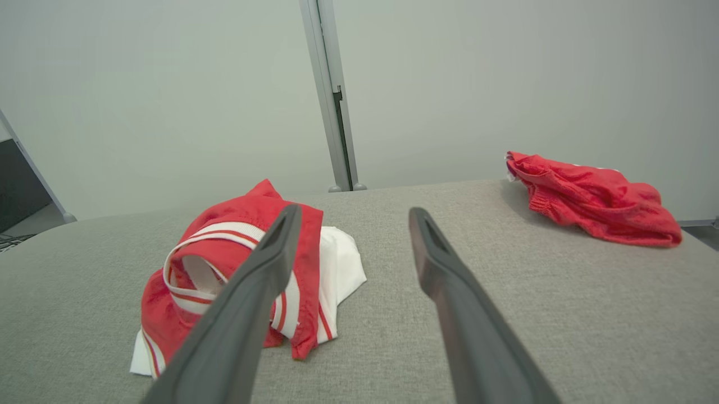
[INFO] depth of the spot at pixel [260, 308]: 0.069 metres
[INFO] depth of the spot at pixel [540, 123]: 0.632 metres
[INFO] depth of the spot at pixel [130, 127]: 0.733 metres
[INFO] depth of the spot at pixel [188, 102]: 0.686 metres
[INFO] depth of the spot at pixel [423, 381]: 0.178 metres
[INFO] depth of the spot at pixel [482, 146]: 0.669 metres
